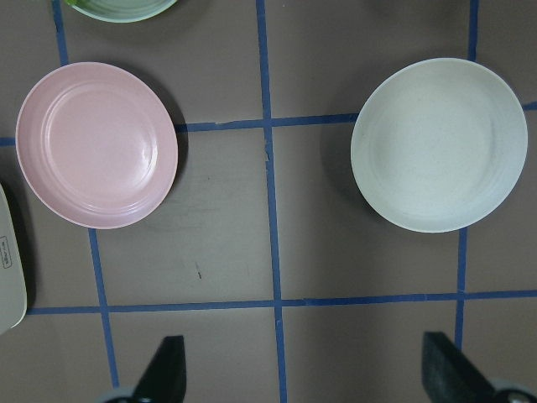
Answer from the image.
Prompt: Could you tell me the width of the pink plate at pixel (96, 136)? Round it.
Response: 20 cm

